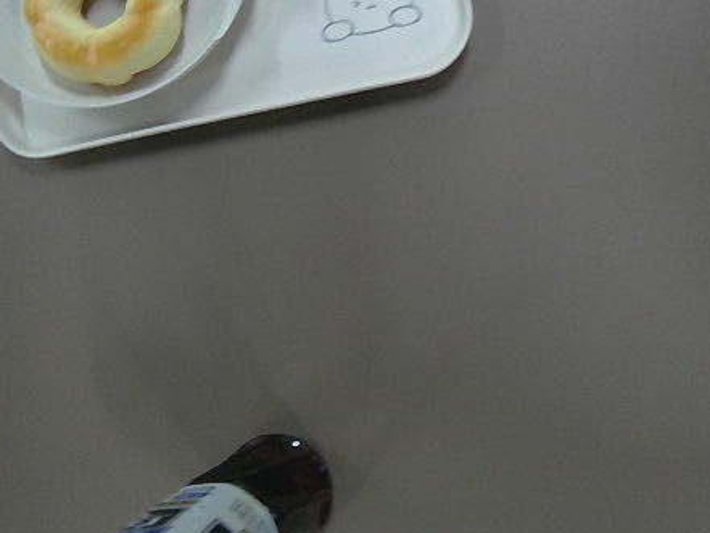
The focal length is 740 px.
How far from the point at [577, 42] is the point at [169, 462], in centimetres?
Approximately 34.1 centimetres
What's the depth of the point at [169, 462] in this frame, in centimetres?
Approximately 45.7 centimetres
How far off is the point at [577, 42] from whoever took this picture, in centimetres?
Approximately 40.7 centimetres
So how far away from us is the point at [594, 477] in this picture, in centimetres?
Approximately 40.4 centimetres
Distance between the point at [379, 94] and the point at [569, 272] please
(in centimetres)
Approximately 14.9 centimetres
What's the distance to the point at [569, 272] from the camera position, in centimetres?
Approximately 40.7 centimetres
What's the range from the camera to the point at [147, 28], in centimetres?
Approximately 42.6 centimetres
